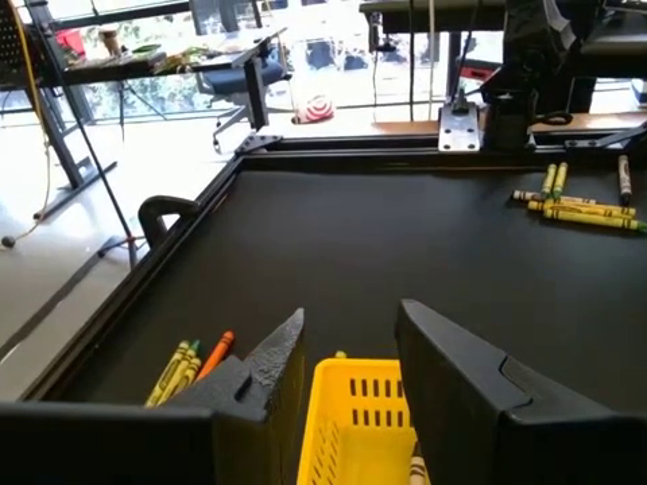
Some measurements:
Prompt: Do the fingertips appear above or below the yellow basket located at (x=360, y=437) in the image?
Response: Above.

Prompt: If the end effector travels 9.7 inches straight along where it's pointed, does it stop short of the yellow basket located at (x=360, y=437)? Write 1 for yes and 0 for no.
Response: 0

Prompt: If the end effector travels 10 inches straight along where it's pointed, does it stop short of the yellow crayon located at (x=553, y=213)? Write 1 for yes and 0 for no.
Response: 1

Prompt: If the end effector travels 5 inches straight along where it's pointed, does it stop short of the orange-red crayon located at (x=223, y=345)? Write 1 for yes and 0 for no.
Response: 1

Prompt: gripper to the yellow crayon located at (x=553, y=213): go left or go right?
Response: Right.

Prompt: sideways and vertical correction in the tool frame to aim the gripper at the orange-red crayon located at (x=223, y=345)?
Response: Left: 0.074 meters, down: 0.143 meters.

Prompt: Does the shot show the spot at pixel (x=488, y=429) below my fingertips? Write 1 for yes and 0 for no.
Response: 1.

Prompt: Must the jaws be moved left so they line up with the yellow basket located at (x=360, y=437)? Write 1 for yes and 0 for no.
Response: 0

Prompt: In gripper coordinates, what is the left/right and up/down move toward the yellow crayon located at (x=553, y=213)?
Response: Right: 0.246 meters, down: 0.064 meters.

